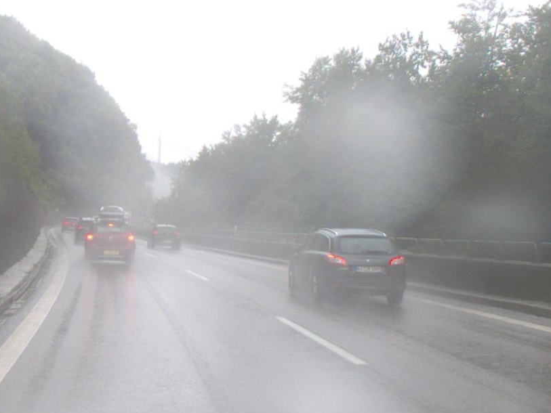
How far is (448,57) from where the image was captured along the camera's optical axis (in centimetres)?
6975

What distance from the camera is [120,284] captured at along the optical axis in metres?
35.9

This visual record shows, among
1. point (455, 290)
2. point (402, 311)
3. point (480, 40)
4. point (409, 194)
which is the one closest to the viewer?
point (402, 311)

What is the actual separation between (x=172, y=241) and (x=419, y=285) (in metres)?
45.5

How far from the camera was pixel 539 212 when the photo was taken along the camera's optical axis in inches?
2258

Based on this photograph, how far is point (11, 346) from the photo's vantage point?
1299cm

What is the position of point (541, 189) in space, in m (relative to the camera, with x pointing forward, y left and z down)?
(53.46, -12.52, -0.78)

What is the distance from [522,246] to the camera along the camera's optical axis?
193 feet

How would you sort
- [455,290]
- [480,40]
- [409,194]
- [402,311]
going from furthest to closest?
[409,194] → [480,40] → [455,290] → [402,311]

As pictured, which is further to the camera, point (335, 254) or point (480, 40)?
point (480, 40)

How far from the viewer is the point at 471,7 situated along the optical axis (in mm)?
57719

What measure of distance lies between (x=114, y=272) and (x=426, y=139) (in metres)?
36.7

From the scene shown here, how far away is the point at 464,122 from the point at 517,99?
109 inches

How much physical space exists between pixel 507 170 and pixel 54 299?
37639 mm

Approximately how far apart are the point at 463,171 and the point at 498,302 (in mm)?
36586

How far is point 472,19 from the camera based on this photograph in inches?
2251

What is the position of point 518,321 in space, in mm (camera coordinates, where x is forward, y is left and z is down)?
(18313, -3935, 1797)

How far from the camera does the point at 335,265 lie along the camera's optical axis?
20673 mm

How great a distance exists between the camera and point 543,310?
19865 millimetres

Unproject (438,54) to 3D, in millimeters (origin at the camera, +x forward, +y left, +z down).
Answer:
(69625, -10062, -9022)

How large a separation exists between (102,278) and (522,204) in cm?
3032

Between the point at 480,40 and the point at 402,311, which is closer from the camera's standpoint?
the point at 402,311

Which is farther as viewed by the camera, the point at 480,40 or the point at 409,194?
the point at 409,194
